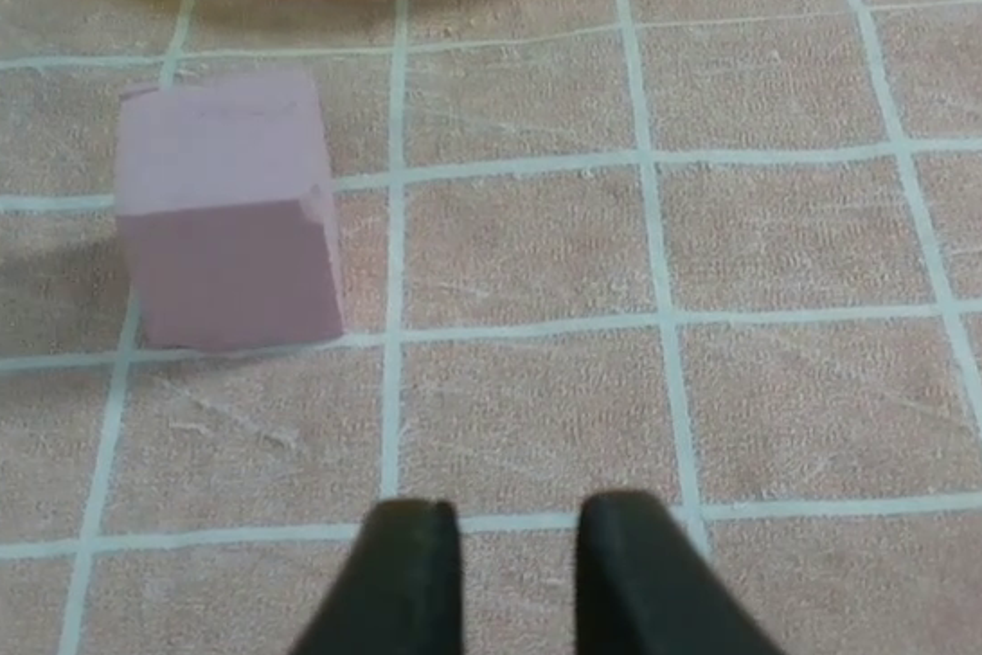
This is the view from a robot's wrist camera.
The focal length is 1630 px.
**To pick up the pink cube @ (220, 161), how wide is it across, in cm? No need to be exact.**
4cm.

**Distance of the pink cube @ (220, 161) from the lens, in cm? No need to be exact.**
27cm.

